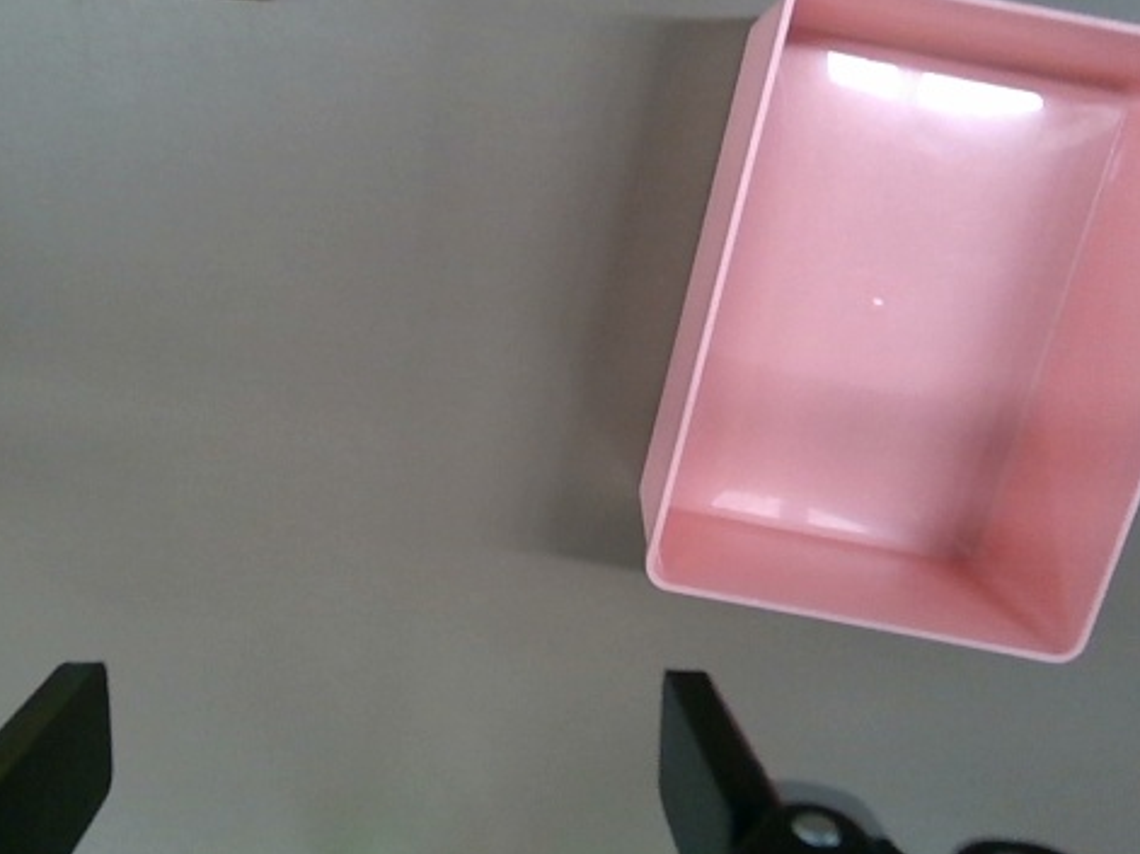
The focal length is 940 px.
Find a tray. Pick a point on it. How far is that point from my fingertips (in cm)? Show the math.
Where the fingertips would meet: at (394, 688), depth: about 16.4 cm
Tray: at (952, 289), depth: about 55.7 cm
Ahead = object depth - fingertip depth = 55.7 - 16.4 = 39.3 cm
Right of the fingertips: about 30.7 cm
Down from the fingertips: about -9.5 cm
Total distance = sqrt(ahead^2 + right^2 + down^2) = sqrt(39.3^2 + 30.7^2 + (-9.5)^2) = 50.8 cm
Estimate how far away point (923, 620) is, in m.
0.515
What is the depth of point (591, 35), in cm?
53.7
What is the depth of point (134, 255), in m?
0.578
